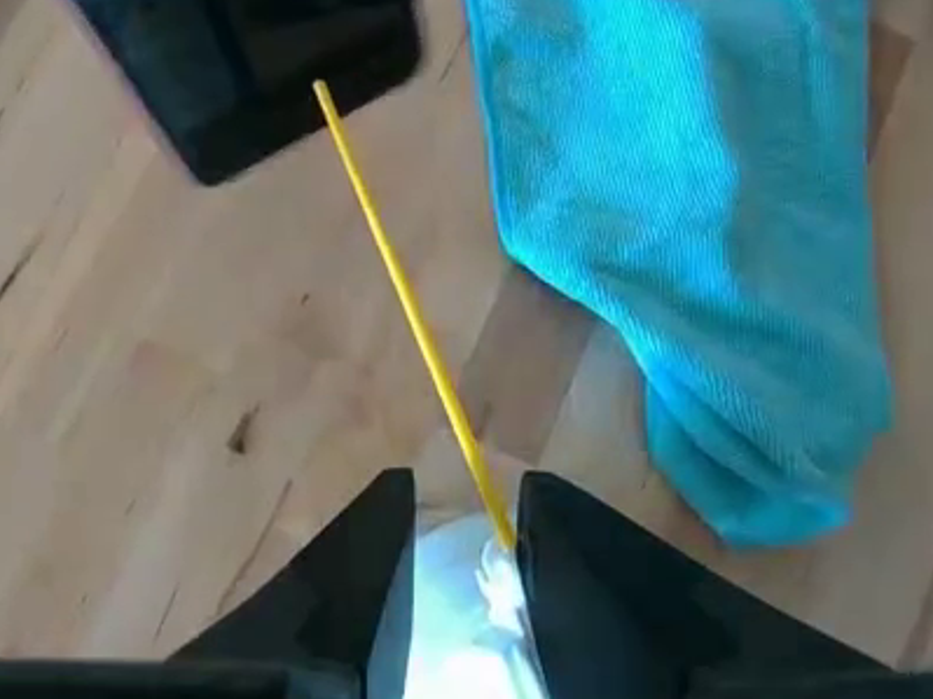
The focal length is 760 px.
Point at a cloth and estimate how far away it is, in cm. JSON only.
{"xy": [674, 54], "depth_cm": 28.0}
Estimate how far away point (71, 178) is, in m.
0.280
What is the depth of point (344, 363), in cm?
27.7
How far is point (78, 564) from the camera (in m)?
0.265
